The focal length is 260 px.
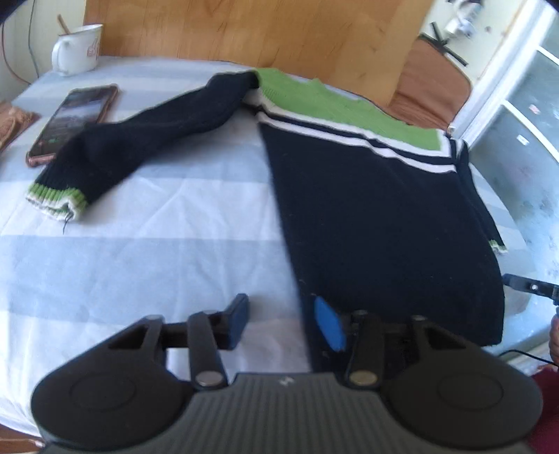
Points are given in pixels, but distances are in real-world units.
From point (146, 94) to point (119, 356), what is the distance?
1.174 feet

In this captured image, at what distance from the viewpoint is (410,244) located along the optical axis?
0.835ft

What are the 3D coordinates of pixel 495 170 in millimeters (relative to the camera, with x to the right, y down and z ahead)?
(670, -221, 611)

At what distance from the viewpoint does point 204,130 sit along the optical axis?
23.2 cm

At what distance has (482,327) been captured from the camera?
21.7 centimetres

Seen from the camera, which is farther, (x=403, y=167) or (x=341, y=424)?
(x=403, y=167)

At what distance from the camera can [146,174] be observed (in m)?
0.208

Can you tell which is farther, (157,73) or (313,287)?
(157,73)

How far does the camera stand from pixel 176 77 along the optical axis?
34.1cm

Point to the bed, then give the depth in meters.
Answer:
(157, 244), 0.179 meters

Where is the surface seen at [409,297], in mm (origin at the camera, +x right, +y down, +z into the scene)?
(113, 53, 215)

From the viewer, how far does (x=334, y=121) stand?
1.195 ft

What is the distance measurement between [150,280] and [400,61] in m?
0.705

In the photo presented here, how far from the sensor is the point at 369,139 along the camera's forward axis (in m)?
0.367

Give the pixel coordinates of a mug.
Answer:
(79,47)

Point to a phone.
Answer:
(75,118)

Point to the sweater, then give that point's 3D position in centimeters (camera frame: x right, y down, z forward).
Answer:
(377, 223), at (9.4, -1.6, 25.5)

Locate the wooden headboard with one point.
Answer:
(262, 27)

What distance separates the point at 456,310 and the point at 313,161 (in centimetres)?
22.6

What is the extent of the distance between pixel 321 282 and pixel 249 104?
0.256 m

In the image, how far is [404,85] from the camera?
0.564 meters

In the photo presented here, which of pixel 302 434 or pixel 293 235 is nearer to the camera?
pixel 302 434
